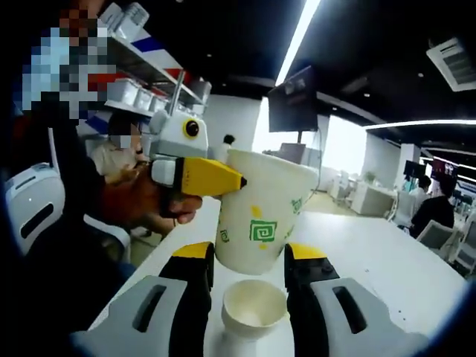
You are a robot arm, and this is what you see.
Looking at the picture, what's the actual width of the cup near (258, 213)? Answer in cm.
5.3 cm
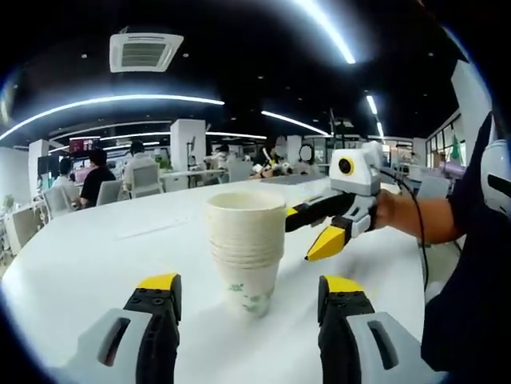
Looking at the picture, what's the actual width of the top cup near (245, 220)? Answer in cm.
5.8 cm
